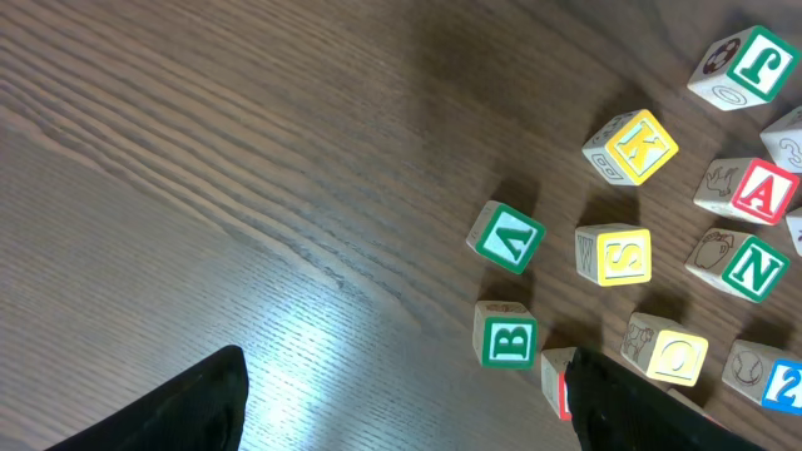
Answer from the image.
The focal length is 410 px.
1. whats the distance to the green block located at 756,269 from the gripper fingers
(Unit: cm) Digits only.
23.7
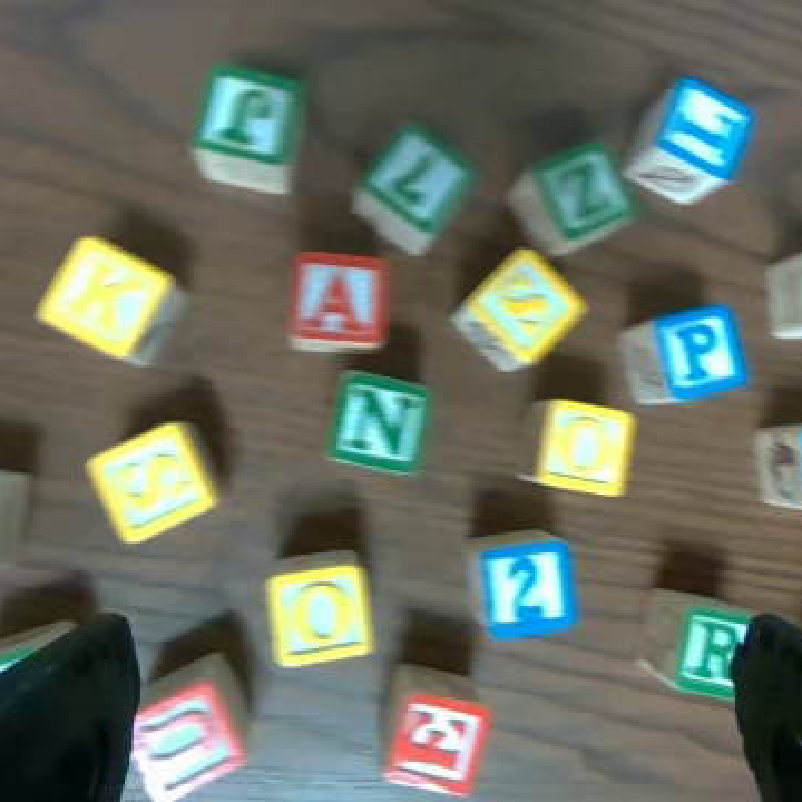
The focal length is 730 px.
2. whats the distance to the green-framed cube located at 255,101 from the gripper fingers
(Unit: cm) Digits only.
20.3
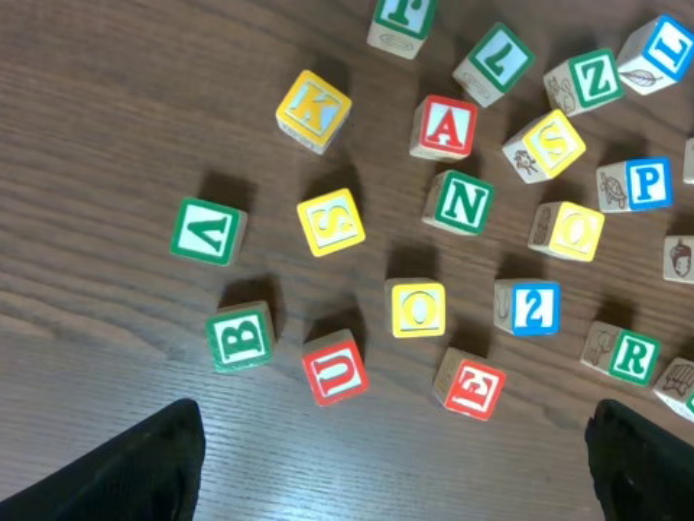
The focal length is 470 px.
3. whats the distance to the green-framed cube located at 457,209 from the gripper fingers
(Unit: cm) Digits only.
18.3
